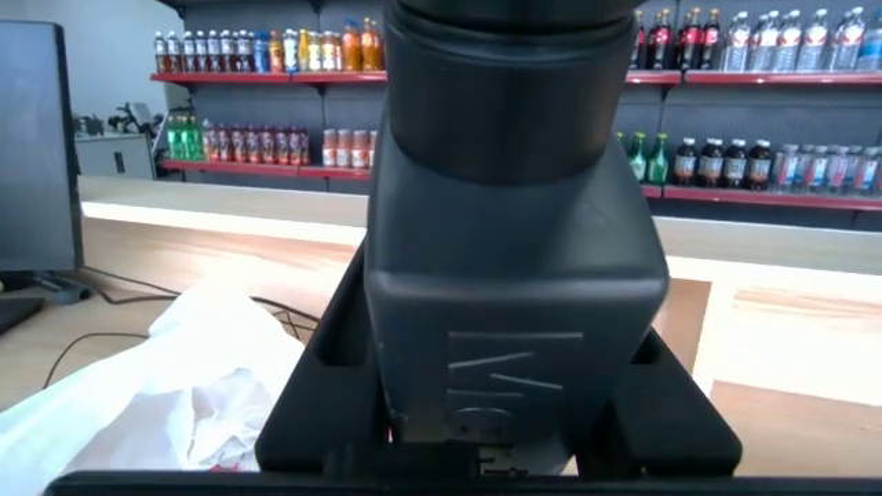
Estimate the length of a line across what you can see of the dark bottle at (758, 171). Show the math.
Real span ≈ 17.4 cm
Opposite edges: (756, 189), (762, 139)
Span in pixels = sqrt((762 - 756)^2 + (189 - 139)^2) = 50 px
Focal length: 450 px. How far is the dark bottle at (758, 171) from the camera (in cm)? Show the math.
Depth = focal length * real span / span in pixels = 450 * 17.4 / 50 = 156.6 cm
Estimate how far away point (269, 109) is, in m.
2.02
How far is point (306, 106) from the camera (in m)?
1.98
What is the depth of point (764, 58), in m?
1.47
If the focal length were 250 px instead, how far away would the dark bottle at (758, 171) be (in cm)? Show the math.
Depth = focal length * real span / span in pixels = 250 * 17.4 / 50 = 87.0 cm
